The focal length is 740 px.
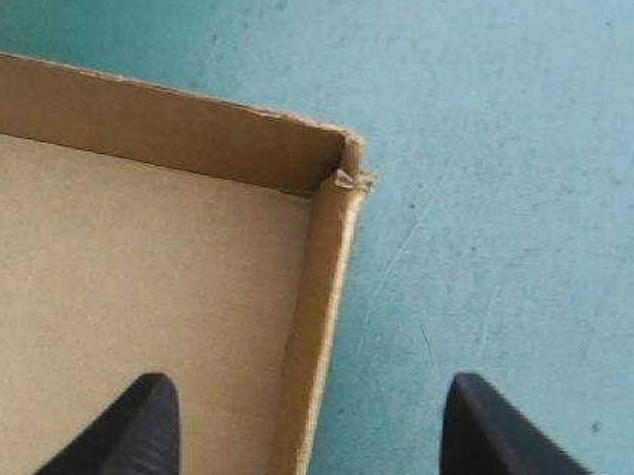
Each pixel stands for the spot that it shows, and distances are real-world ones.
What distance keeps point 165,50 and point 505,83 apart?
146 mm

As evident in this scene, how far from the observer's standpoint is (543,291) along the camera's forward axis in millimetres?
311

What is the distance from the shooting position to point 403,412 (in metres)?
0.305

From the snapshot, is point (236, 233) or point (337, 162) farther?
point (236, 233)

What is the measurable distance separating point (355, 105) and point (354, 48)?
0.082ft

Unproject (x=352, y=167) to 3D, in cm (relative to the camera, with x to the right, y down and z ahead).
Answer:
(1.0, -2.0, 21.2)

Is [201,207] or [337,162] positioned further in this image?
[201,207]

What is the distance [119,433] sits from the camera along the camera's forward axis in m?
0.096

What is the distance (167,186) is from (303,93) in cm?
7.0

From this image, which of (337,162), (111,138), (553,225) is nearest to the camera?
(337,162)

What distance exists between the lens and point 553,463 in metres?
0.091

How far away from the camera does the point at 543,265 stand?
0.312m

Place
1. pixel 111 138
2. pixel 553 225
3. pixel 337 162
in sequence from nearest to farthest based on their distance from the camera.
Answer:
pixel 337 162 → pixel 111 138 → pixel 553 225

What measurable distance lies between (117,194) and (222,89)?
63 mm

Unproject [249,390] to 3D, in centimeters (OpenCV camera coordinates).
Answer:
(-2.7, 6.2, 30.1)

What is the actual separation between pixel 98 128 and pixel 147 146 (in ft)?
0.064

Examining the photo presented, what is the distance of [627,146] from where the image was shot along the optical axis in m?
0.319

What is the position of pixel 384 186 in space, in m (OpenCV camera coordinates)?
(0.029, -0.022, 0.314)

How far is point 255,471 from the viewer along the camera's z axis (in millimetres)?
297

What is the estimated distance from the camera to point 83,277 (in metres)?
0.303

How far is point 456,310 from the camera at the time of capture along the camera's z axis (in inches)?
12.19

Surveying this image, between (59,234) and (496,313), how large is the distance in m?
0.184

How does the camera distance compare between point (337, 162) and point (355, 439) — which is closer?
point (337, 162)
